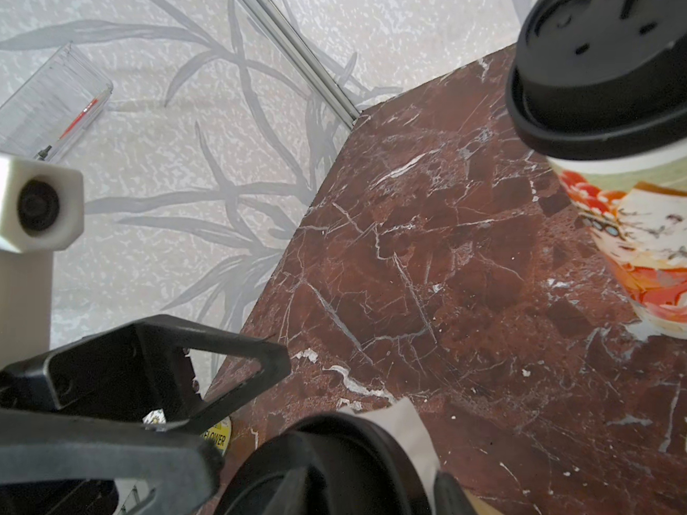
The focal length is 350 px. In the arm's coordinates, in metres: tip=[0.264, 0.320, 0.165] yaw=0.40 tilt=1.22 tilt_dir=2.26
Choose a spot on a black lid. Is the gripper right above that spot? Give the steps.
Black lid: at (651, 49)
Going straight down, the gripper lands at: (370, 486)
Offset right in the picture ≈ 0.101 m
Offset up in the picture ≈ 0.087 m
Picture right, in the arm's axes = (cos(yaw), sin(yaw)) = (cos(0.40), sin(0.40)) = (0.921, 0.389)
Picture up, in the arm's axes = (-sin(yaw), cos(yaw)) = (-0.389, 0.921)
Move = offset right · picture right + offset up · picture up = 0.101 · (0.921, 0.389) + 0.087 · (-0.389, 0.921) = (0.059, 0.119) m
Goal = tip + move = (0.264, 0.320) + (0.059, 0.119) = (0.323, 0.439) m
Distance to move = √(0.059² + 0.119²) = 0.133 m
Lined up (within 0.02 m)? 0.133 ≥ 0.02, so no
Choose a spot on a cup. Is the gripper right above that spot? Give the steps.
Cup: at (661, 113)
Going straight down, the gripper lands at: (370, 486)
Offset right in the picture ≈ 0.098 m
Offset up in the picture ≈ 0.079 m
Picture right, in the arm's axes = (cos(yaw), sin(yaw)) = (cos(0.40), sin(0.40)) = (0.921, 0.389)
Picture up, in the arm's axes = (-sin(yaw), cos(yaw)) = (-0.389, 0.921)
Move = offset right · picture right + offset up · picture up = 0.098 · (0.921, 0.389) + 0.079 · (-0.389, 0.921) = (0.060, 0.111) m
Goal = tip + move = (0.264, 0.320) + (0.060, 0.111) = (0.324, 0.431) m
Distance to move = √(0.060² + 0.111²) = 0.126 m
Lined up (within 0.02 m)? 0.126 ≥ 0.02, so no
